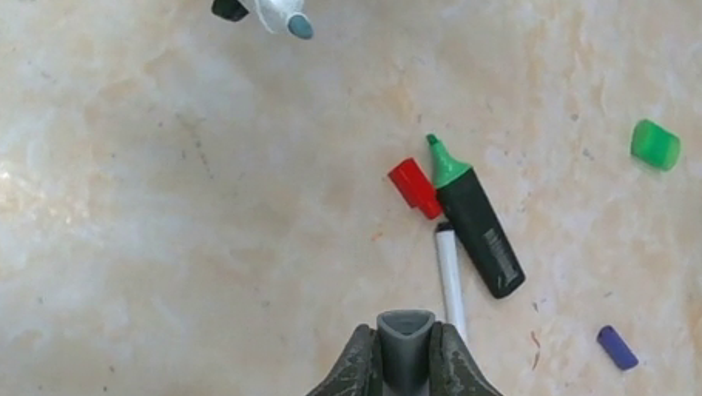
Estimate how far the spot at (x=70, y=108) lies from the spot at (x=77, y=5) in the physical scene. The segment joining the spot at (x=77, y=5) and the spot at (x=70, y=108) has a length of 4.5 cm.
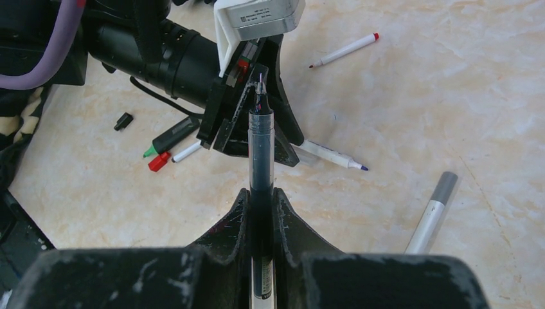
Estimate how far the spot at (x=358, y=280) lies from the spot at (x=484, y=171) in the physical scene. The segment joining the spot at (x=484, y=171) and the spot at (x=358, y=280) has a length of 29.0 cm.
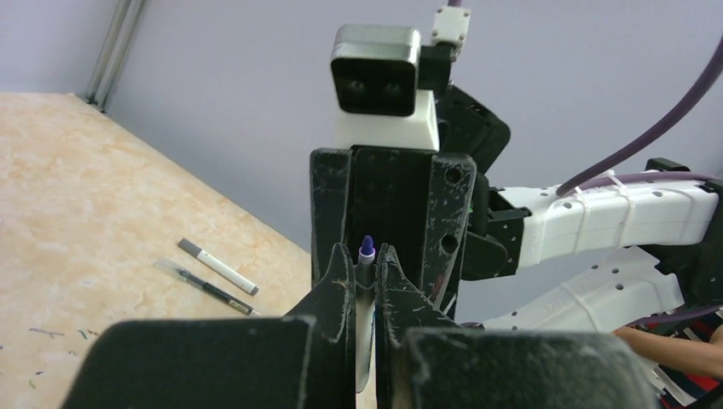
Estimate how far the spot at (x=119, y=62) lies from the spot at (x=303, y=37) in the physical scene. The segment joining the spot at (x=303, y=37) and the spot at (x=119, y=62) has a length of 36.8 cm.
